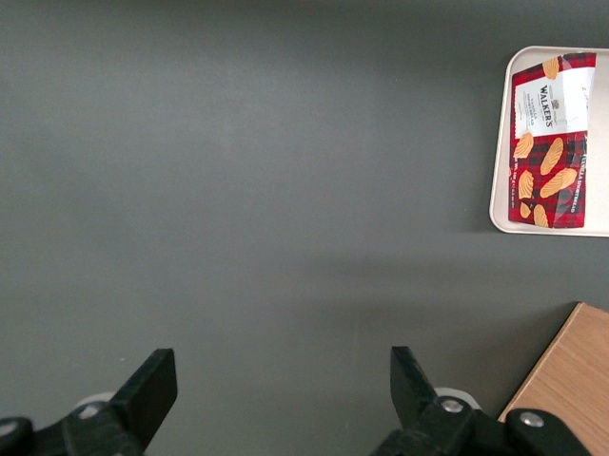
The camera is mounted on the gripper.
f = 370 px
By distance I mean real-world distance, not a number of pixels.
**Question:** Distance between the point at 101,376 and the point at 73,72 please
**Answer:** 47.8 cm.

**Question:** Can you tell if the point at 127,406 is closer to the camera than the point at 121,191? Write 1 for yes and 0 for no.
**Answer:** 1

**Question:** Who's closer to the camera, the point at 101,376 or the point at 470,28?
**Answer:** The point at 470,28.

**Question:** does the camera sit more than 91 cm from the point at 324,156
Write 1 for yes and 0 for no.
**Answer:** 0

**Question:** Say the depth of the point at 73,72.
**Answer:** 52.7 cm.

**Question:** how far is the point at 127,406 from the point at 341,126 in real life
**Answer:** 48.5 cm.

